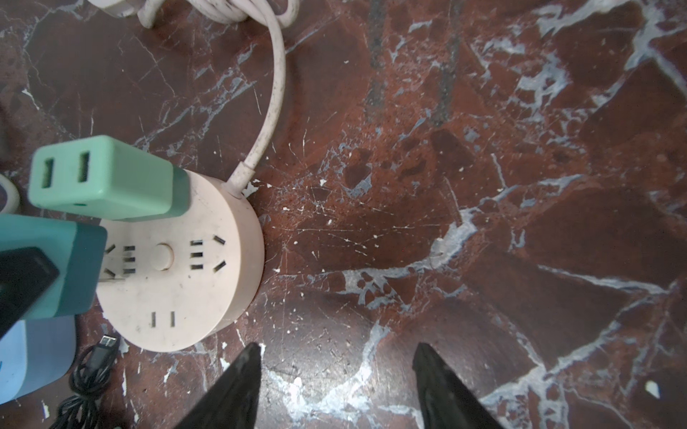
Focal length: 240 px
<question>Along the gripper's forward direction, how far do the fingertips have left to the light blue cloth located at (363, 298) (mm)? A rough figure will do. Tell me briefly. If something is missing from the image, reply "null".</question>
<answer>null</answer>
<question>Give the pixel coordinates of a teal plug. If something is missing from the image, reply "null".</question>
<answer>(67, 267)</answer>
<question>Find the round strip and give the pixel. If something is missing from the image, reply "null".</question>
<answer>(178, 297)</answer>
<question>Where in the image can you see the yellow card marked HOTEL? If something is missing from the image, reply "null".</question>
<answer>null</answer>
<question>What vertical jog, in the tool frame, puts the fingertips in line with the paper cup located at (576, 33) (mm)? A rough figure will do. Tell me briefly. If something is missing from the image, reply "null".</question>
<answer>null</answer>
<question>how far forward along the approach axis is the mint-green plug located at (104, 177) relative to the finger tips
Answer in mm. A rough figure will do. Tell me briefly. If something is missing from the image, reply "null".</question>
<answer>The mint-green plug located at (104, 177) is 32 millimeters ahead.</answer>
